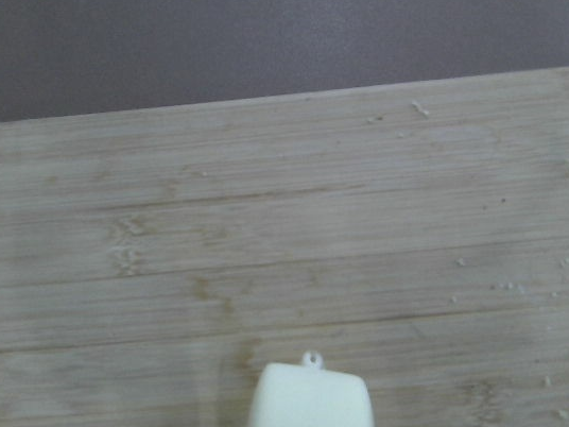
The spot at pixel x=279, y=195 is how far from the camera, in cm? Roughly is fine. about 18 centimeters
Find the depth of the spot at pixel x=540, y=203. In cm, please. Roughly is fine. about 17 centimeters
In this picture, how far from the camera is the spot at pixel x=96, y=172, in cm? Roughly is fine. about 19 centimeters
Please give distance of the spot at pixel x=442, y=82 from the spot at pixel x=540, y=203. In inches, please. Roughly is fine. about 2 inches
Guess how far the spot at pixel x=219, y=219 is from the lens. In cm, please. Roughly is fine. about 18 centimeters
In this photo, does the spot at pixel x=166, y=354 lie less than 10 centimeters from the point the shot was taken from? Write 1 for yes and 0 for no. 0
